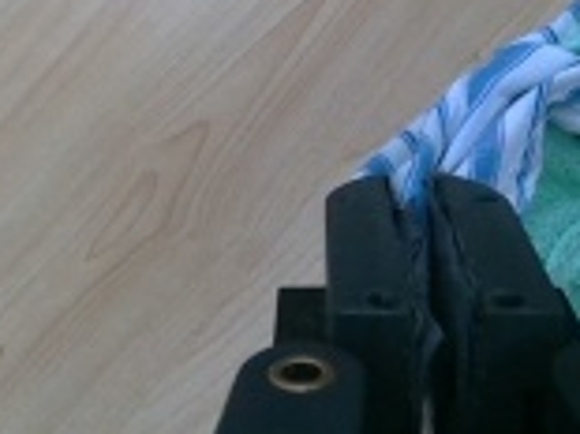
What is the distance between the camera and the spot at pixel 170,110 in m? Round it.
=> around 0.29 m
how far away is the spot at pixel 196,87 from the camera in this shot
(Unit: m) Round it.
=> around 0.29 m
The spot at pixel 162,349 — depth in m? Round it.
=> around 0.25 m
depth from camera for the spot at pixel 447,286
(Unit: m) Round it.
=> around 0.08 m
Tell me how far into the scene the spot at pixel 417,196 sits, measured from the camera. (Unit: m) Round it.
=> around 0.10 m
Which is further off, the spot at pixel 555,413 or the spot at pixel 256,342?
=> the spot at pixel 256,342
